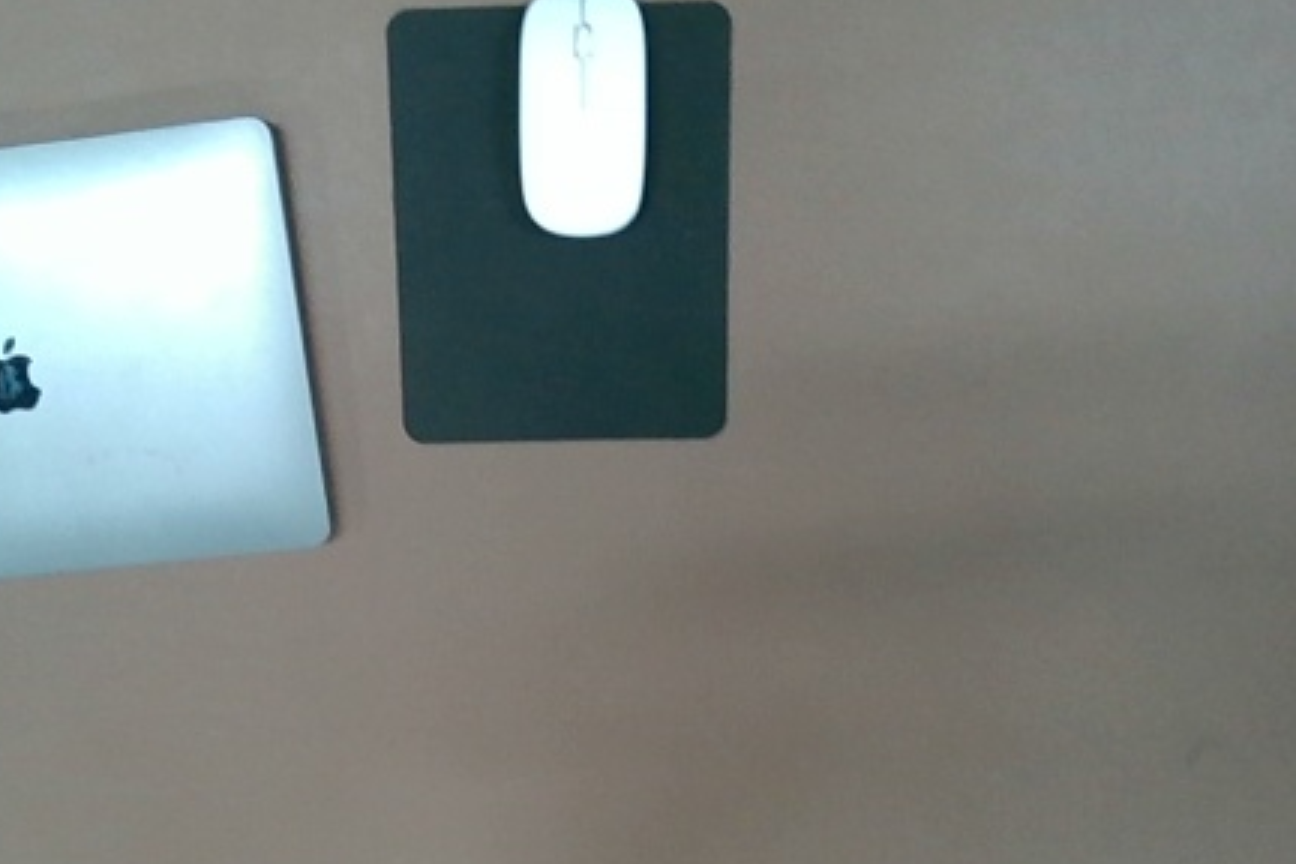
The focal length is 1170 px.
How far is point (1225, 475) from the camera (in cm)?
59.8
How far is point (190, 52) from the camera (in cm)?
55.8
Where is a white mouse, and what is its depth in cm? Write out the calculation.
Pixel: (580, 46)
Opposite edges: (520, 109), (646, 109)
Span in pixels = 646 − 520 = 126 px
True span ≈ 5.9 cm
Depth = focal length × true span / span in pixels = 1170 × 5.9 / 126 = 54.8 cm
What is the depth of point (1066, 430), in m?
0.594
